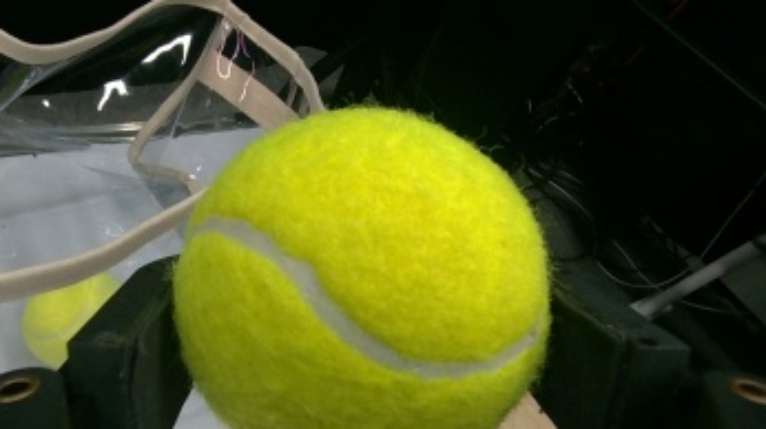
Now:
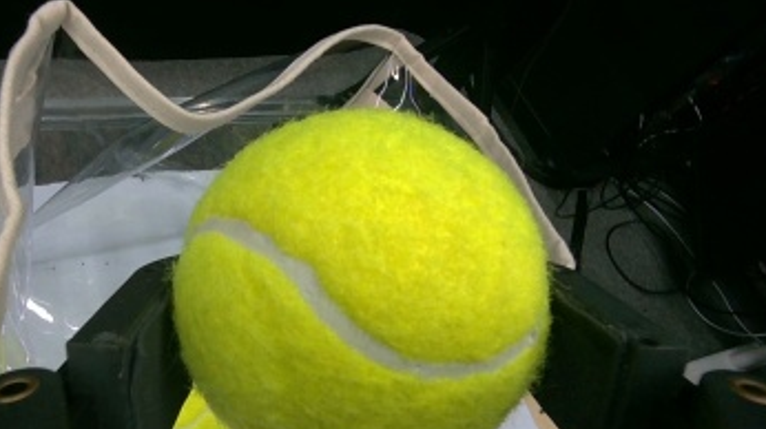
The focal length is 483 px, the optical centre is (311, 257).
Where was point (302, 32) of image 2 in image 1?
hidden
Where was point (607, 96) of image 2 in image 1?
[497, 87]
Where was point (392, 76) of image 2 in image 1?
[227, 34]
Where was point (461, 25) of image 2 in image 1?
[359, 36]
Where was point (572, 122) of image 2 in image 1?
[472, 115]
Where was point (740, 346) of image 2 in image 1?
[646, 296]
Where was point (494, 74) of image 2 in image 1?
[395, 77]
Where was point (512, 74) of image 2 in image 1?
[410, 75]
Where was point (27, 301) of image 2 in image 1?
out of view
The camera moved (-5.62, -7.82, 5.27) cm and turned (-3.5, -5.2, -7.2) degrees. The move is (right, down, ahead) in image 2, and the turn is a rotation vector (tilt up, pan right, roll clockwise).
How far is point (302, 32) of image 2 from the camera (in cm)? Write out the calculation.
Match in image 1: hidden, so can't triangulate
Depth by eye ≈ 125.9 cm
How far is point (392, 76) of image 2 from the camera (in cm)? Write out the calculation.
Match in image 1: (227, 34)
Lens distortion: small
Corrected for the turn = (227, 34) rotated by (3.5, 5.2, 7.2) degrees = (301, -7)
Disparity in x = 301 − 392 = -91 px
Pixels from centre = 301 − 311 = -10 px
Depth = (focal length × move right − pixels from centre × move ahead) / disparity = (483 × (-5.62) − (-10) × 5.27) / (-91) = (-2714.46 − (-52.7)) / (-91) = -2661.76 / (-91) = 29.3 cm
